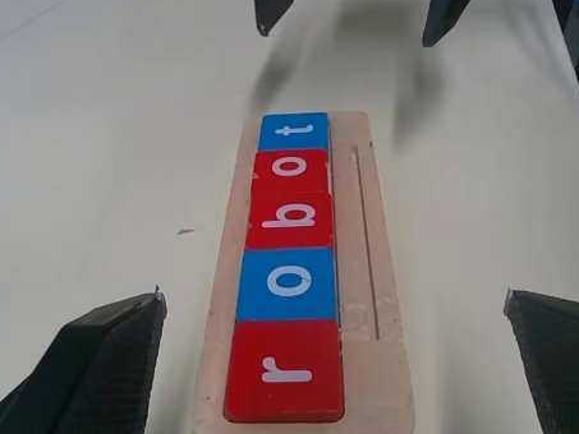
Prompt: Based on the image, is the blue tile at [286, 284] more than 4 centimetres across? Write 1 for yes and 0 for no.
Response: 0

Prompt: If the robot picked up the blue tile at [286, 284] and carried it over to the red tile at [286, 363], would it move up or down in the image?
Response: Down

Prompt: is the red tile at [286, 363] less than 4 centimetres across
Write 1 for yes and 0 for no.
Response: 1

